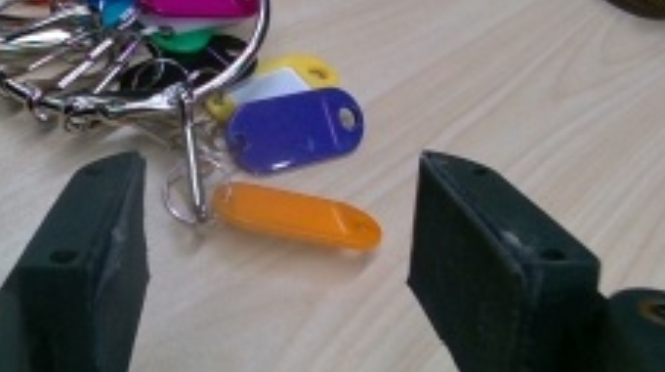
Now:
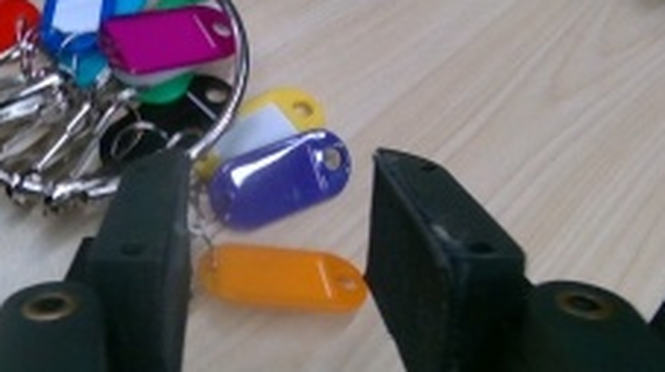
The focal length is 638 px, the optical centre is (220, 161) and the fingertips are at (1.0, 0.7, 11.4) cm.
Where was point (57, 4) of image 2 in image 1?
out of view
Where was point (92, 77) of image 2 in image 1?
[116, 17]
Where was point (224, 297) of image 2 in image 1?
[237, 229]
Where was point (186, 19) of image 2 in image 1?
out of view
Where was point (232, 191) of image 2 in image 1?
[248, 135]
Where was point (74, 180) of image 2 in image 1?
[94, 94]
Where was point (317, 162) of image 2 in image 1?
[333, 120]
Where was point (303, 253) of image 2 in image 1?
[318, 200]
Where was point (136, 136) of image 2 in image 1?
[157, 70]
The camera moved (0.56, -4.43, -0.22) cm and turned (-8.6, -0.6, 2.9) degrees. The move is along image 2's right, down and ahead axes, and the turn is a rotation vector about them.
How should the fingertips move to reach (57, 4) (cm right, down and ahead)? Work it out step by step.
Same point in image 1: out of view, so can't triangulate
Depth ≈ 19.0 cm
Right of the camera = (x - centre x) * depth / focal length = (57 - 220) * 19.0 / 638 = -4.9 cm
Down from the camera = (y - centre y) * depth / focal length = (4 - 161) * 19.0 / 638 = -4.7 cm
From the fingertips = (right, down, depth) - fingertips = (-4.9, -4.7, 19.0) - (1.0, 0.7, 11.4) = (-5.9, -5.4, 7.6) cm
Would closing now pinch that exact spot? no
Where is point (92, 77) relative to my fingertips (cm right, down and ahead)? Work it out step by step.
Same point in image 1: (116, 17)
Lens distortion: small
Corrected for the turn = (116, 17) rotated by (8.6, 0.6, -2.9) degrees = (108, -82)
Shift in y = -82 - 77 = -159 px
Pixels from centre = -82 - 161 = -243 px
Depth = (focal length * move down - pixels from centre * move ahead) / shift = (638 * (-4.43) - (-243) * (-0.22)) / (-159) = (-2826.34 - 53.46) / (-159) = -2879.8 / (-159) = 18.1 cm
Right of the camera = (x - centre x) * depth / focal length = (92 - 220) * 18.1 / 638 = -3.6 cm
Down from the camera = (y - centre y) * depth / focal length = (77 - 161) * 18.1 / 638 = -2.4 cm
From the fingertips = (right, down, depth) - fingertips = (-3.6, -2.4, 18.1) - (1.0, 0.7, 11.4) = (-4.6, -3.1, 6.7) cm
Would closing now pinch that exact spot? no
